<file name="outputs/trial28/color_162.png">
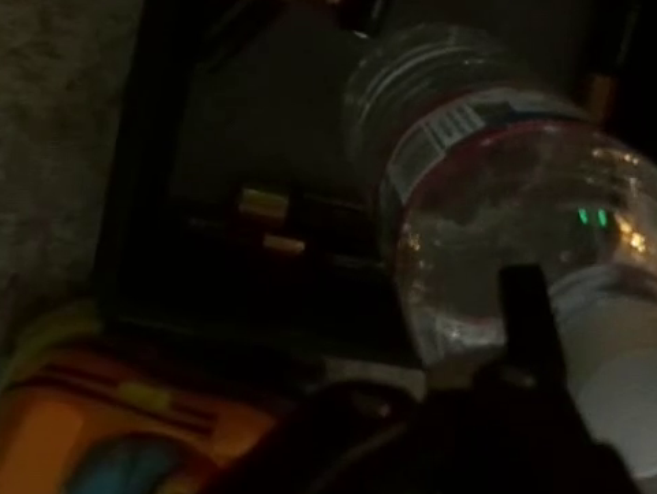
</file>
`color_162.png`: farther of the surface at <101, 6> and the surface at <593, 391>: the surface at <101, 6>
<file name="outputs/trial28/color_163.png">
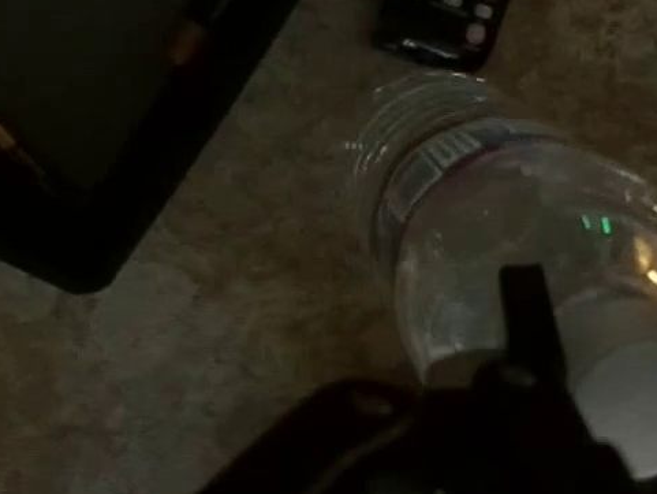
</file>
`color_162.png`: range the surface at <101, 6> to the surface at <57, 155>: 1.9 inches
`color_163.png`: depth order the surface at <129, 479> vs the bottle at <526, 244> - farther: the surface at <129, 479>
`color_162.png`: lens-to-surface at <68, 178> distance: 13.0 inches
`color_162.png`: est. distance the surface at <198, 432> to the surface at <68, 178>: 3.6 inches
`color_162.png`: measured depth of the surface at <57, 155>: 12.9 inches
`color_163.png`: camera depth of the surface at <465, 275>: 7.4 inches
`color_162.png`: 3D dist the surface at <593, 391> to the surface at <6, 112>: 8.8 inches
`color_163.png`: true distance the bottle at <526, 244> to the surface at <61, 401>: 11.3 inches
